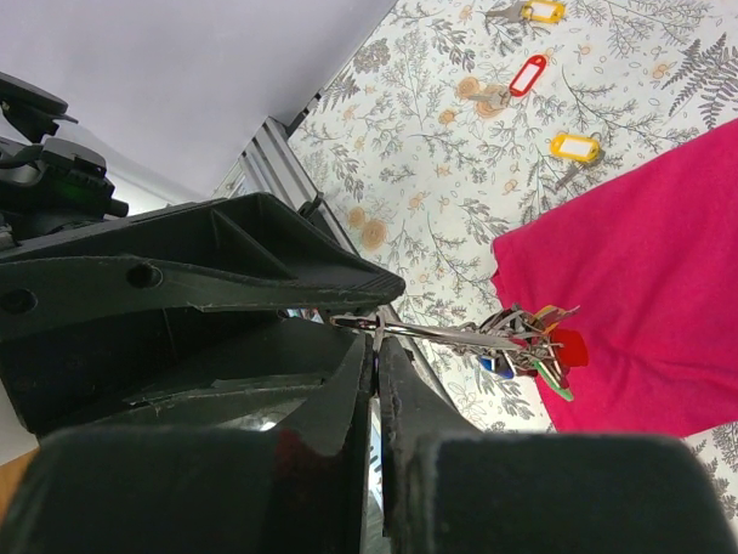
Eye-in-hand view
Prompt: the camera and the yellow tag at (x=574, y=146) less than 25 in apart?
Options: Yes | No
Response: Yes

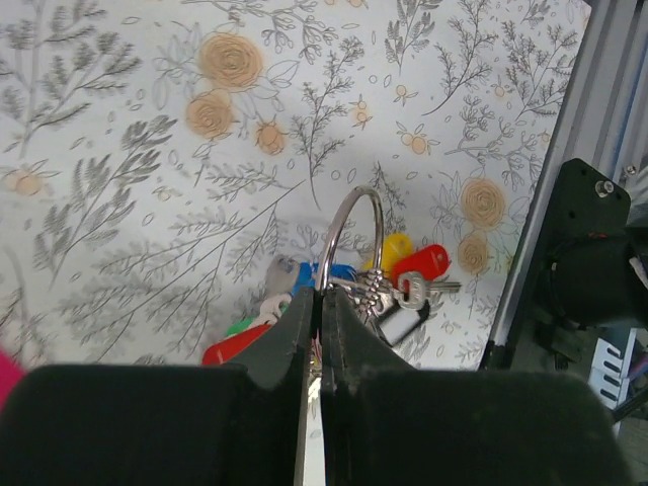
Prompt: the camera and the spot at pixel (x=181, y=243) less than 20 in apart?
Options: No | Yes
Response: Yes

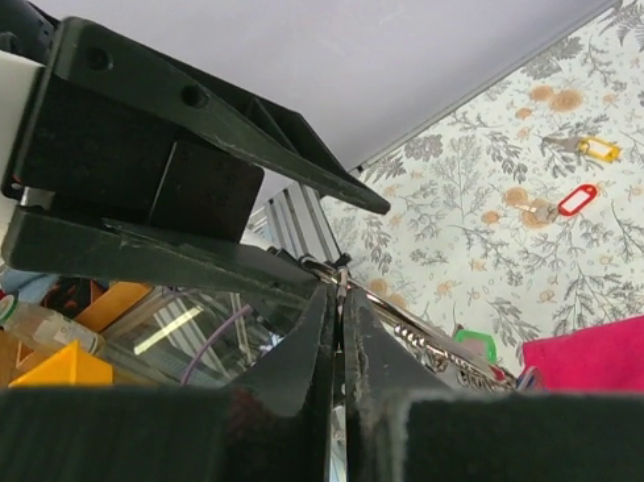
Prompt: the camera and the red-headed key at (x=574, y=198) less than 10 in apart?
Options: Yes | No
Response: No

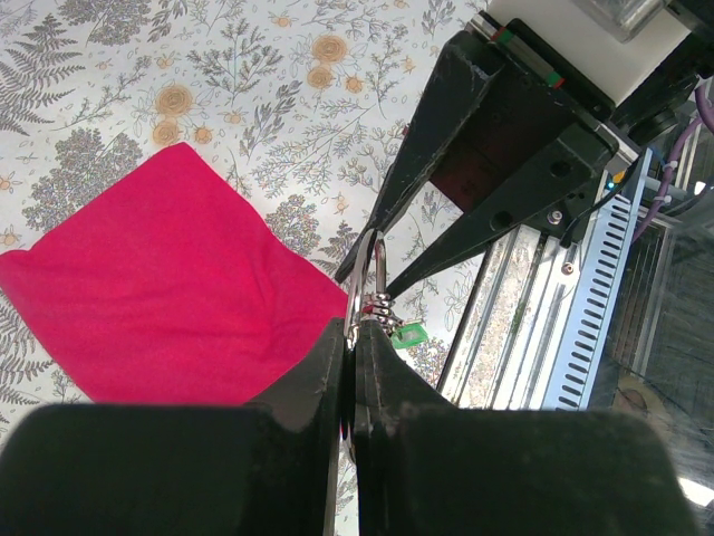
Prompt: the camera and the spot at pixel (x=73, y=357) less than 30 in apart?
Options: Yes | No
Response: Yes

